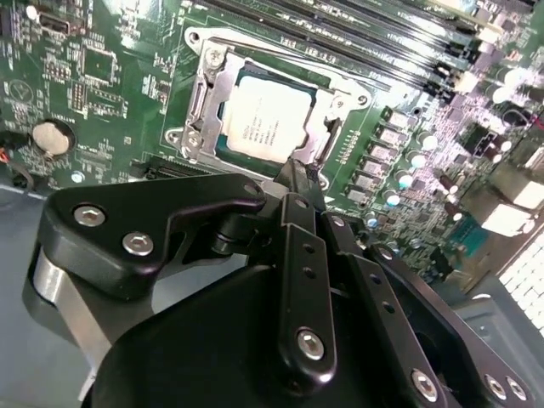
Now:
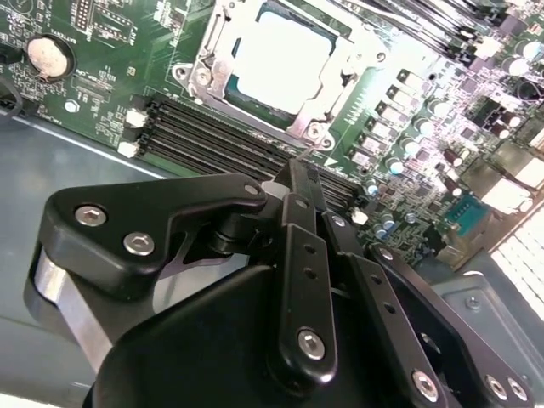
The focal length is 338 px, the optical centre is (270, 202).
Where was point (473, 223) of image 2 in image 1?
[478, 244]
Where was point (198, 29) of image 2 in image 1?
[184, 96]
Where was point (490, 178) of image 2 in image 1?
[488, 202]
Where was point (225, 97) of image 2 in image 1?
[217, 154]
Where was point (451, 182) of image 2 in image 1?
[451, 206]
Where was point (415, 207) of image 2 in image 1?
[418, 233]
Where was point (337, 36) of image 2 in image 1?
[316, 89]
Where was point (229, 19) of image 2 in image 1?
[212, 86]
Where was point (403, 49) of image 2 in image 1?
[383, 90]
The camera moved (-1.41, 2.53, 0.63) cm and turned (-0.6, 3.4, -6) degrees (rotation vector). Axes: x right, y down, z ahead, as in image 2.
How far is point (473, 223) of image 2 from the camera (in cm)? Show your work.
In image 1: (478, 244)
Lens distortion: small
With the camera's turn undone = (478, 244) rotated by (0.6, -3.4, 6) degrees = (446, 259)
Shift in y = 259 - 223 = 36 px
Pixels from centre = 259 - 202 = 57 px
Depth = (focal length * move down - pixels from centre * move ahead) / shift = (338 * 2.53 - 57 * 0.63) / 36 = (855.14 - 35.91) / 36 = 819.23 / 36 = 22.8 cm
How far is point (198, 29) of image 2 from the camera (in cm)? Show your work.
In image 1: (184, 96)
Lens distortion: small
With the camera's turn undone = (184, 96) rotated by (0.6, -3.4, 6) degrees = (174, 81)
Shift in y = 81 - 29 = 52 px
Pixels from centre = 81 - 202 = -121 px
Depth = (focal length * move down - pixels from centre * move ahead) / shift = (338 * 2.53 - (-121) * 0.63) / 52 = (855.14 - (-76.23)) / 52 = 931.37 / 52 = 17.9 cm
